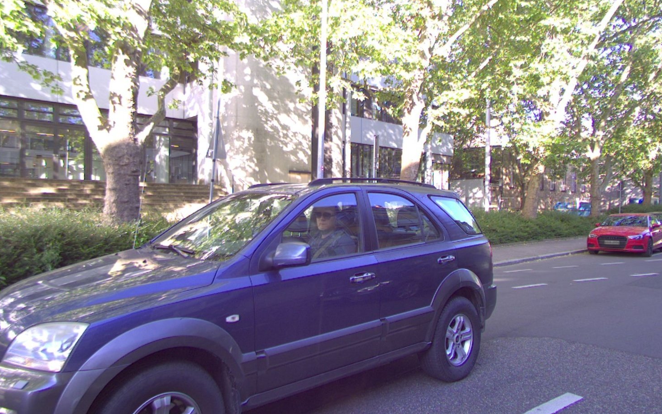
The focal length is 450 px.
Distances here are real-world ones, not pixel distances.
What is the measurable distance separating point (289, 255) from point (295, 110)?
1668cm

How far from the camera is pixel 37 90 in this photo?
17437mm

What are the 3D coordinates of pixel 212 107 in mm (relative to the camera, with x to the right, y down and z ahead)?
(-5204, -4176, 19325)

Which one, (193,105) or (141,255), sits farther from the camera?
(193,105)

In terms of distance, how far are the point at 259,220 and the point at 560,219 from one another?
22.4 meters

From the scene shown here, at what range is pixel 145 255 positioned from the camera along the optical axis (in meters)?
2.90

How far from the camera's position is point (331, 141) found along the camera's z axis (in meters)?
21.9

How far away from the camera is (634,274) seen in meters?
10.6

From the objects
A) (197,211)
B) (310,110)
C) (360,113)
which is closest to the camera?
(197,211)

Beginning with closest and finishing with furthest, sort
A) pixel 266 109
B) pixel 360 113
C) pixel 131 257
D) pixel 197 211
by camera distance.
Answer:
pixel 131 257, pixel 197 211, pixel 266 109, pixel 360 113

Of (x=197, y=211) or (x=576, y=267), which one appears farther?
(x=576, y=267)

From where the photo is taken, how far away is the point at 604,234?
15695 mm

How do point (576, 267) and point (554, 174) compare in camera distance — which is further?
point (554, 174)

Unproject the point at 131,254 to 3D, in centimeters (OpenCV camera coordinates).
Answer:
(-134, 31, 294)

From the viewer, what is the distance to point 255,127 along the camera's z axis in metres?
19.0

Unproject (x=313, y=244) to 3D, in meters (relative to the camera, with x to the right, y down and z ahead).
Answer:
(-0.15, 0.29, 3.73)

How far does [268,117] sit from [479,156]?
37.0 m

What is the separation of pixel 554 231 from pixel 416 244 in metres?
18.7

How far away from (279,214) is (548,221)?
770 inches

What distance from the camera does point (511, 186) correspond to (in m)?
50.3

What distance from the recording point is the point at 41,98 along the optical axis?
17606 mm

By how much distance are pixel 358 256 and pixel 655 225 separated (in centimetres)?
1534

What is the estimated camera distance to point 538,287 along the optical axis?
28.6 feet
